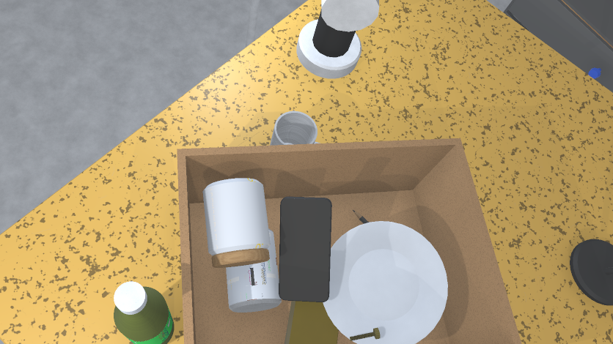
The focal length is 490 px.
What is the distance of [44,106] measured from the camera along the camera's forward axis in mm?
1591

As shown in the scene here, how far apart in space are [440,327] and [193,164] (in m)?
0.452

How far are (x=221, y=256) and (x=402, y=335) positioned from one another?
0.872 ft

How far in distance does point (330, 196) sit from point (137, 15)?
1336 millimetres

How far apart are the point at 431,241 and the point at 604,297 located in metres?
0.307

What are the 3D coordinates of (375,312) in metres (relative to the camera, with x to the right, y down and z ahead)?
(0.096, 0.197, 0.690)

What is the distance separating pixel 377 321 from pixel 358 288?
0.051 metres

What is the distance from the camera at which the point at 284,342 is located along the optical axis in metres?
0.716

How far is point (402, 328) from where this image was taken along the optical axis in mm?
669

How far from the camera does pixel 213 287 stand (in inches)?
28.76

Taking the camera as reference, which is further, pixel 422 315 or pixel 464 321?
pixel 464 321

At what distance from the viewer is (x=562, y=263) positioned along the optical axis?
2.814 ft

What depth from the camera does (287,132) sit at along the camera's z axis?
82.5 centimetres

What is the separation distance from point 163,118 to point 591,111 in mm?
847

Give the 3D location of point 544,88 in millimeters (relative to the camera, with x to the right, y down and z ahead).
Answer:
(488, -171, 1025)

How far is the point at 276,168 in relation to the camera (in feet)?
2.312

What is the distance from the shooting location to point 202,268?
0.739m

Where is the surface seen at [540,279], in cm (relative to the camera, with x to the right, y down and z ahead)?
(39.4, 18.2, 83.7)

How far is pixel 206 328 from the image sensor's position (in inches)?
27.72
